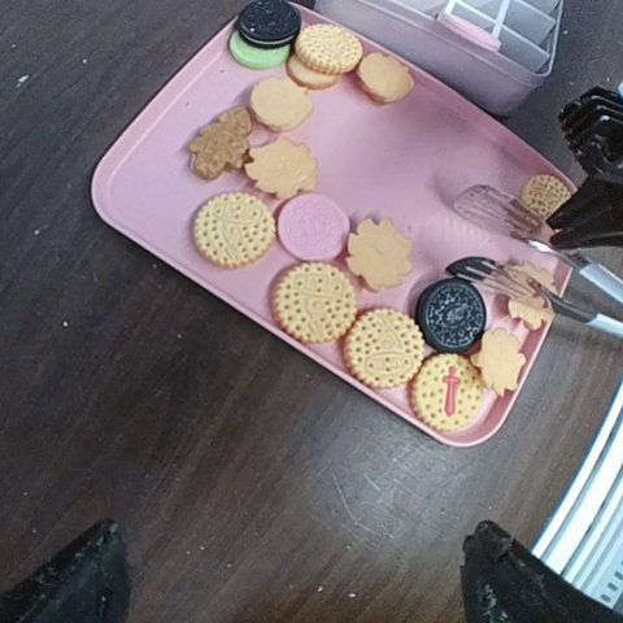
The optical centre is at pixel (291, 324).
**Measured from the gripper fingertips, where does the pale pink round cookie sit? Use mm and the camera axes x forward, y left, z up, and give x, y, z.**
(166, -12, 112)

